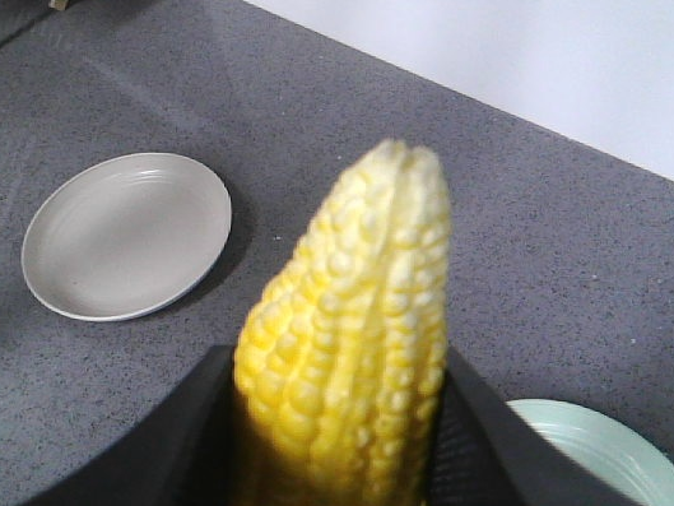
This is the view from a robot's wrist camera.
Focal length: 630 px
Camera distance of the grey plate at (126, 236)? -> 64.6 centimeters.
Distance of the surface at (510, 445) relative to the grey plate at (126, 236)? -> 61.0 centimeters.
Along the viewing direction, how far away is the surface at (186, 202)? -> 66.3 centimeters.
